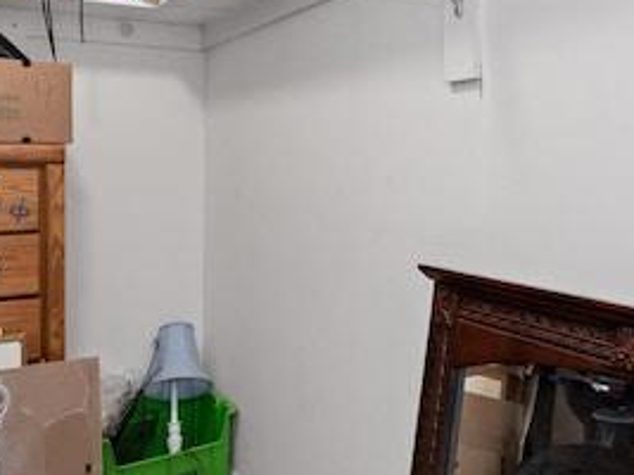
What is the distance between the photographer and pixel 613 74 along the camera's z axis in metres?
1.20

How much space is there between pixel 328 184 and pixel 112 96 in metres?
1.11

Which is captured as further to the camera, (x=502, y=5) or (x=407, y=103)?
(x=407, y=103)

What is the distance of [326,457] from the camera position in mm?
2112

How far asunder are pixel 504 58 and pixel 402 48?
13.8 inches

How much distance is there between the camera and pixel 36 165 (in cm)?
215

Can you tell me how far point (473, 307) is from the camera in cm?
146

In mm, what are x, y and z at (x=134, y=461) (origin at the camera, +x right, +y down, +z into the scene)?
(-690, 827, 2620)

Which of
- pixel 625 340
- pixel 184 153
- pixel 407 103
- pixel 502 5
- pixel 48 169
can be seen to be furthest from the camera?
pixel 184 153

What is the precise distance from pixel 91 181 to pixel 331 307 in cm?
117

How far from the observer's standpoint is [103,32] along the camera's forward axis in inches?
101

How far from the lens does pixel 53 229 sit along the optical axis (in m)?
2.17

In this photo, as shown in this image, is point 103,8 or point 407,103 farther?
point 103,8

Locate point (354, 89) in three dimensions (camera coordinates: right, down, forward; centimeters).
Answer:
(11, -43, 189)

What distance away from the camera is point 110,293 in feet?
8.92

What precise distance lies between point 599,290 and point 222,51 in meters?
1.86

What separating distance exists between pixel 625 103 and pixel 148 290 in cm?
208

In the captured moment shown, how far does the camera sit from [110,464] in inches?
94.2

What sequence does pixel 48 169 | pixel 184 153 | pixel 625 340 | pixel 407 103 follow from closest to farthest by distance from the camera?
pixel 625 340, pixel 407 103, pixel 48 169, pixel 184 153

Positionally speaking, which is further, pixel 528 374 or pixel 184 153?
pixel 184 153

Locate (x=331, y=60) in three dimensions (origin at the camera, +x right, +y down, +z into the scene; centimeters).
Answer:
(4, -53, 199)

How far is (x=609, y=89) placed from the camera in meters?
1.21

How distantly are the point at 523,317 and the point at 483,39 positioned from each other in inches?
23.4
